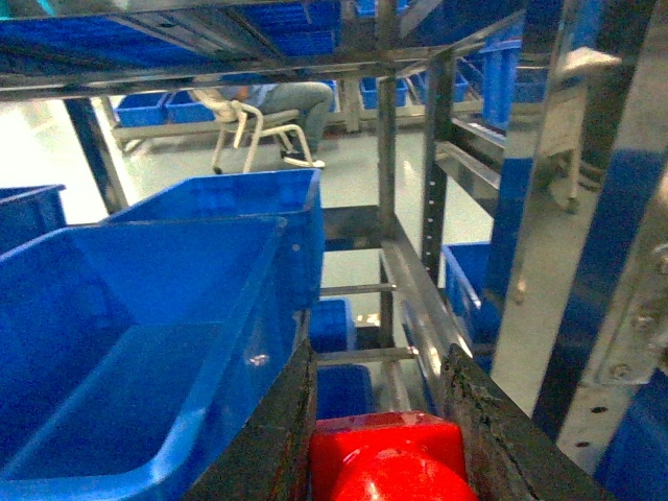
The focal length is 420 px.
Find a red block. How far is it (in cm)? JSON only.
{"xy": [392, 456], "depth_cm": 7.6}
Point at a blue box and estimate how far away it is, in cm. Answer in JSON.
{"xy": [142, 352], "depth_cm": 57.8}
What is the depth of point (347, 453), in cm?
7.9
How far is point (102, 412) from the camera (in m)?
0.48
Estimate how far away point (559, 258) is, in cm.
22.2
